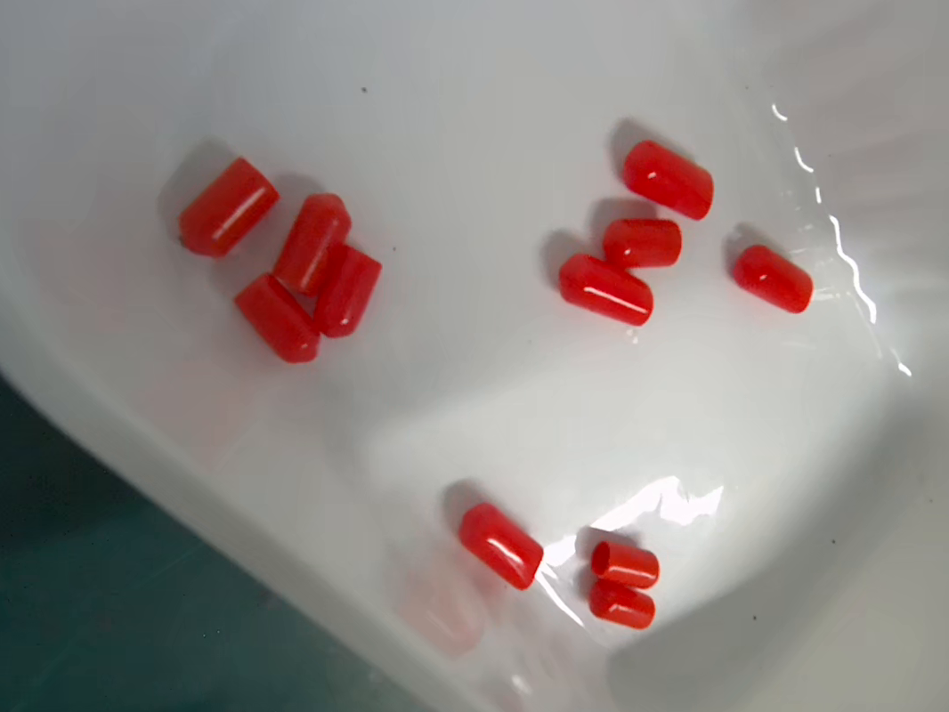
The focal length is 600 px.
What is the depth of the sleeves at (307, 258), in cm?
11.5
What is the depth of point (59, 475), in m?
0.12
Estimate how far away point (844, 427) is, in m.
0.19
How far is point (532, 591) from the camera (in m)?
0.16
